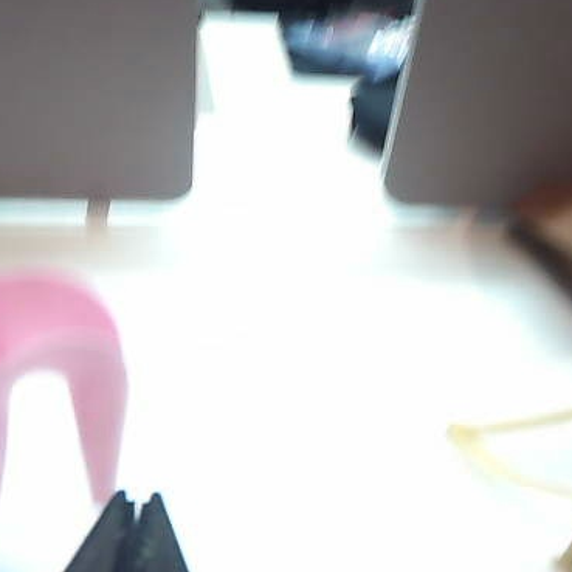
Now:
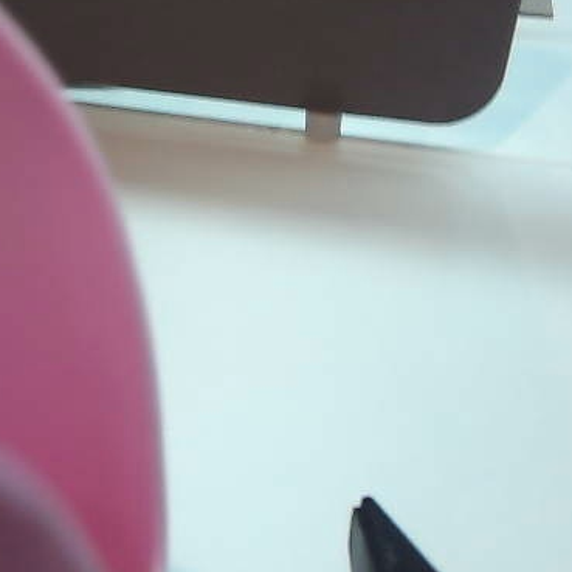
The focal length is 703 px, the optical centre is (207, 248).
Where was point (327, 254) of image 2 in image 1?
[116, 288]
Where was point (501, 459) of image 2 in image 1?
[215, 370]
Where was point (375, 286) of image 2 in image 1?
[145, 301]
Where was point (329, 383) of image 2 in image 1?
[132, 355]
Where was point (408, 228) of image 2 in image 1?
[156, 265]
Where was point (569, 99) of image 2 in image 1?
[231, 170]
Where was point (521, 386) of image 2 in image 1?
[220, 336]
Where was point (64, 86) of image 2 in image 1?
out of view
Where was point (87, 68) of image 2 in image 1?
out of view
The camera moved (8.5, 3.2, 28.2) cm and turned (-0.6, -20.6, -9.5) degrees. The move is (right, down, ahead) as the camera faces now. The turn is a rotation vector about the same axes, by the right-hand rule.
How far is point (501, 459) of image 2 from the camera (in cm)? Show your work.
Match in image 1: (215, 370)
Lens distortion: small
With the camera's turn undone = (215, 370) rotated by (0.6, 20.6, 9.5) degrees = (457, 392)
Disparity in y = 392 − 459 = -67 px
Pixels from centre = 392 − 248 = 144 px
Depth = (focal length × move down − pixels from centre × move ahead) ÷ disparity = (703 × 3.2 − 144 × 28.2) ÷ (-67) = (2249.6 − 4060.8) ÷ (-67) = -1811.2 ÷ (-67) = 27.0 cm
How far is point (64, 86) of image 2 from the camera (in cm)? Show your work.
Match in image 1: out of view, so can't triangulate
Depth ≈ 51.0 cm
